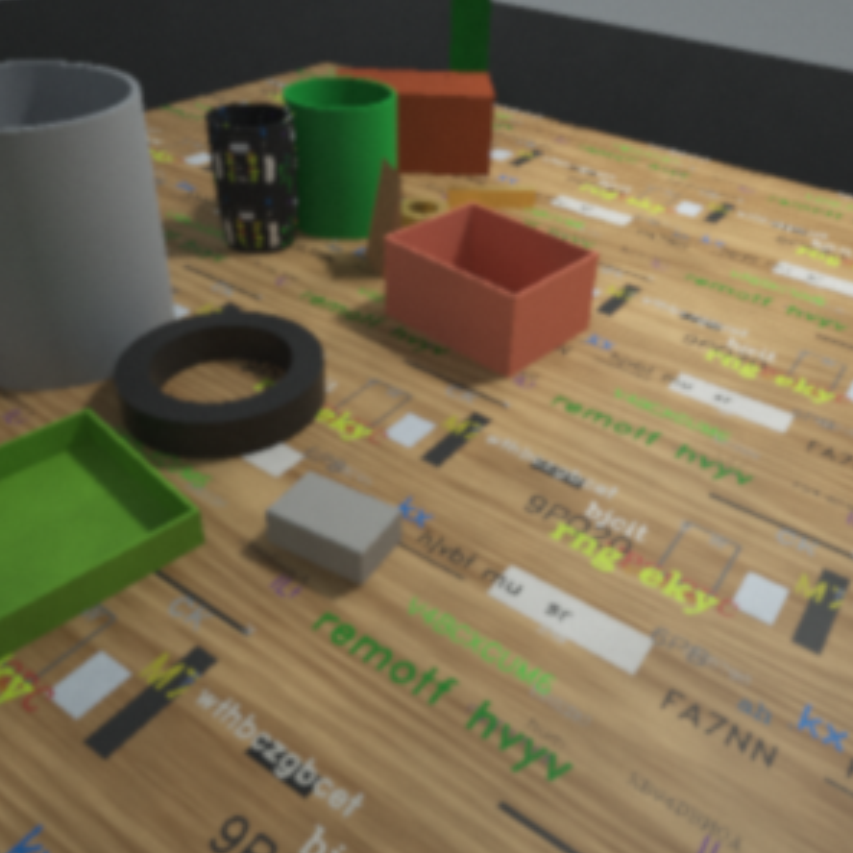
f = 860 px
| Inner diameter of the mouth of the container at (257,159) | 0.05 m |
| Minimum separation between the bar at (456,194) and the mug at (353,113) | 0.05 m |
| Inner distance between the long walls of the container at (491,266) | 0.08 m |
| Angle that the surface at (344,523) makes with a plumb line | 90° |
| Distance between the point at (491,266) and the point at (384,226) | 0.08 m |
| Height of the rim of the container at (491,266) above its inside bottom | 0.05 m |
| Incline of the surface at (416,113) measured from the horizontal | 90° |
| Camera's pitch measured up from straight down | 52° |
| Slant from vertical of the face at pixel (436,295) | 0° |
